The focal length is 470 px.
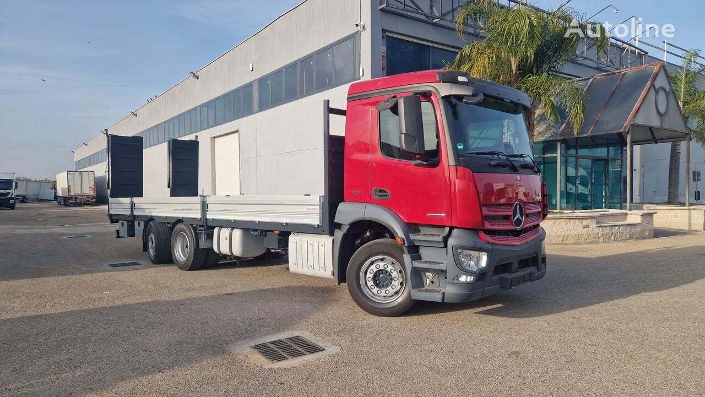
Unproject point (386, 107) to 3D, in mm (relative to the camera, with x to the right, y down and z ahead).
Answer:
(400, -1062, 5453)

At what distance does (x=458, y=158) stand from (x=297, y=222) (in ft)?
8.63

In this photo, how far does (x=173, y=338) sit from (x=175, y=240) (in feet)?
15.9

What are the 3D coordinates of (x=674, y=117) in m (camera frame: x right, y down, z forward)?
(11.11, -2.81, 16.20)

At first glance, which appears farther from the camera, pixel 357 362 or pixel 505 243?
pixel 505 243

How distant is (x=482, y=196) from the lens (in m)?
5.00

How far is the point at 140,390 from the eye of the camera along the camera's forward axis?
366 centimetres

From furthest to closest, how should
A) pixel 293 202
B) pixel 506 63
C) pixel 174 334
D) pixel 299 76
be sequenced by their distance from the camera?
1. pixel 299 76
2. pixel 506 63
3. pixel 293 202
4. pixel 174 334

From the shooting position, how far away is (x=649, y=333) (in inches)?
196

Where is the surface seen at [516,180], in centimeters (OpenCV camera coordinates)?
(188, -21, 540)

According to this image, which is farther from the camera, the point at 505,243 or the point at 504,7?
the point at 504,7

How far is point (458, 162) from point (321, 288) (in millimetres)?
3406

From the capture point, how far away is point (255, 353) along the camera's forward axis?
446 cm

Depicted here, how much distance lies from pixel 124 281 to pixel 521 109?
7.02 metres

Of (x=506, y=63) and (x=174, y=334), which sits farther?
(x=506, y=63)

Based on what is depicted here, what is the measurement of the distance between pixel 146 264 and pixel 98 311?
4250 millimetres

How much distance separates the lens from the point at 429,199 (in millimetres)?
5219

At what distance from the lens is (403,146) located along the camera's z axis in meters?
4.99

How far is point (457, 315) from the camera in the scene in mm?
5734

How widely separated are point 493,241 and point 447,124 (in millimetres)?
1380

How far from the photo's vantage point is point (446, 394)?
3539 millimetres

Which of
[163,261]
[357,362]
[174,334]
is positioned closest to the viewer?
[357,362]

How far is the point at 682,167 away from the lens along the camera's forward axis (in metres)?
31.0
